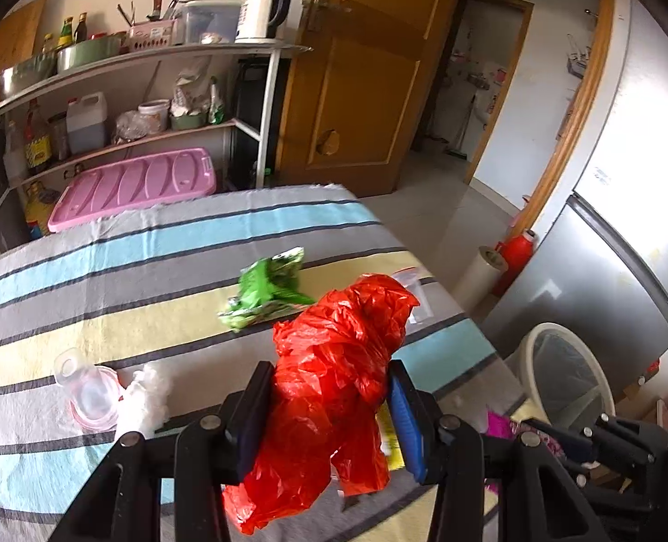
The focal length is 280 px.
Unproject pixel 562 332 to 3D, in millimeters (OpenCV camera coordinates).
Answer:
(374, 91, 344)

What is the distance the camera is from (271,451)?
0.077 metres

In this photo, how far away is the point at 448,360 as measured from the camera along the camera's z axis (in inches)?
8.33

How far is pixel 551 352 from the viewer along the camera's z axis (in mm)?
359

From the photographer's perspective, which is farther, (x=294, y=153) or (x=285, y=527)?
(x=294, y=153)

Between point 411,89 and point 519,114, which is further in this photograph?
point 519,114

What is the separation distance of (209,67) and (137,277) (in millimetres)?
1057

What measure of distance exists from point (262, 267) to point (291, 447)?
0.136 m

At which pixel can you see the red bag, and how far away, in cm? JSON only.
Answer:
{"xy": [332, 392], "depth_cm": 8.7}

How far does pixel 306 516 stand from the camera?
0.111 metres

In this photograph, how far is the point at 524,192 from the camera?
6.253 ft

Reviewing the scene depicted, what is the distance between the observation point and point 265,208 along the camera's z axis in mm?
315

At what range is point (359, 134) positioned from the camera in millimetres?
1195

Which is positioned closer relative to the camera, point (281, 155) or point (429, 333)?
point (429, 333)

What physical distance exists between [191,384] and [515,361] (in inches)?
14.56

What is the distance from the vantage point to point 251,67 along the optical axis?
37.31 inches

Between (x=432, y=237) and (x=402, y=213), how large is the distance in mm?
216

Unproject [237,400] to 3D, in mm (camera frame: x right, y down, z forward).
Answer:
(-31, 41, 80)
